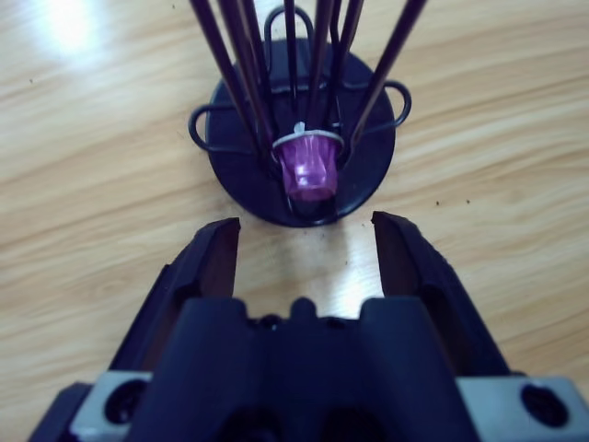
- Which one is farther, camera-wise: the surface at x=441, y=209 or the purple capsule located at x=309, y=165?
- the surface at x=441, y=209
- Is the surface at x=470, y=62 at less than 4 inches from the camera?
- no
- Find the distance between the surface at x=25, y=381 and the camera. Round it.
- approximately 6 inches
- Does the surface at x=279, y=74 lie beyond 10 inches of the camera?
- no
